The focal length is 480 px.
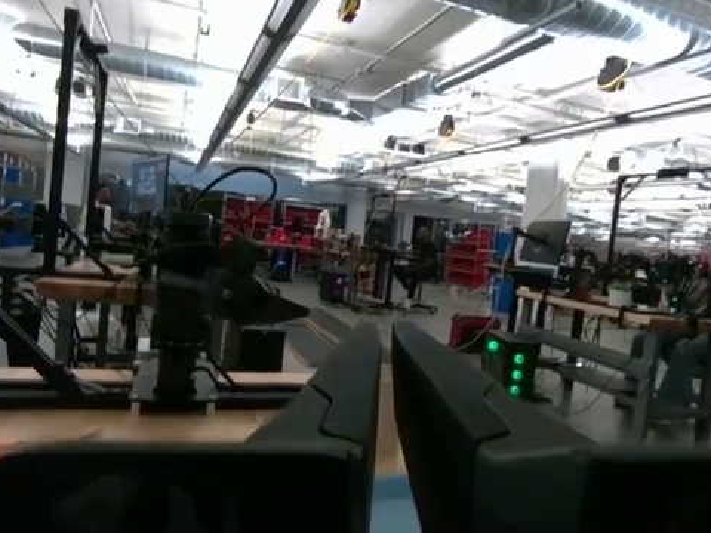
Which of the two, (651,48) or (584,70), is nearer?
(651,48)

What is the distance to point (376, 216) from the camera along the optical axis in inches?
226.76

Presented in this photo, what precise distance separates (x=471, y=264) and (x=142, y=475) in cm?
573.7

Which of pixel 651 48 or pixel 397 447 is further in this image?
pixel 651 48

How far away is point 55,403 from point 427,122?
17.850ft

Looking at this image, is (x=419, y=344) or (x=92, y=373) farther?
(x=92, y=373)

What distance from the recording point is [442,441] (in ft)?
0.235

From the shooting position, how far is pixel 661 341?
2934 mm

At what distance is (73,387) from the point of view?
0.667 meters

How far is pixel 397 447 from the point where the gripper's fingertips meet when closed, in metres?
0.619

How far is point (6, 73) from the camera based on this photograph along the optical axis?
4.501 metres

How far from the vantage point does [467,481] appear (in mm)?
63

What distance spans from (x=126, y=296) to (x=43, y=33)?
391.8 cm

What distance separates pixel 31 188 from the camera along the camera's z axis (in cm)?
460.6

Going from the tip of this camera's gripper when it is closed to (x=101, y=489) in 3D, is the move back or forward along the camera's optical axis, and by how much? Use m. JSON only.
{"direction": "back", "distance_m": 0.076}

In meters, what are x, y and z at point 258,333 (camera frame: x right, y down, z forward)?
(-0.506, 0.350, 2.473)

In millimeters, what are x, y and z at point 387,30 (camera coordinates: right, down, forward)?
(268, -2014, 4082)

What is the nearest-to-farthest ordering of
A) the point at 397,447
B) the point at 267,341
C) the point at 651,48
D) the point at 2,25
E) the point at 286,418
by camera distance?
the point at 286,418, the point at 397,447, the point at 267,341, the point at 651,48, the point at 2,25

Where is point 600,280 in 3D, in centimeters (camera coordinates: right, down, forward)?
(169.4, 9.8, 336.7)

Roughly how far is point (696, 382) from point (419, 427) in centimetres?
372.3

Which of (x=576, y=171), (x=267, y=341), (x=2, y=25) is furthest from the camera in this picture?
(x=576, y=171)

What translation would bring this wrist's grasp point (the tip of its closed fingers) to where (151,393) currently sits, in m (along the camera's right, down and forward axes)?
(-0.308, 0.169, 0.587)

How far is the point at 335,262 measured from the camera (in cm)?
573.8

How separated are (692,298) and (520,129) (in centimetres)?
315.3

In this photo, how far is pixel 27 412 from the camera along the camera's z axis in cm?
63.5

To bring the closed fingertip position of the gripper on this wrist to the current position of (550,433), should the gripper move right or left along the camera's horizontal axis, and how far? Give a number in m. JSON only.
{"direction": "right", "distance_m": 0.018}

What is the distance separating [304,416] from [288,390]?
2.547 ft
